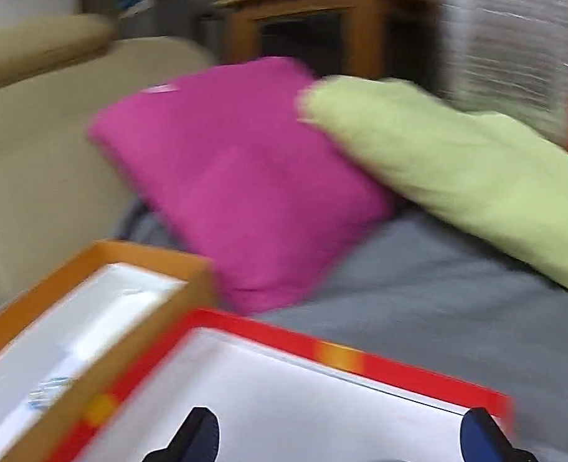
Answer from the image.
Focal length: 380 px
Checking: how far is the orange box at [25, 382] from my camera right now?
30.0 centimetres
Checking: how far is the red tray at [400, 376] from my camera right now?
23.6 centimetres
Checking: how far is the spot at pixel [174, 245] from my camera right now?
46.6 centimetres
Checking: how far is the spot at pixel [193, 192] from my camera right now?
40.2 centimetres
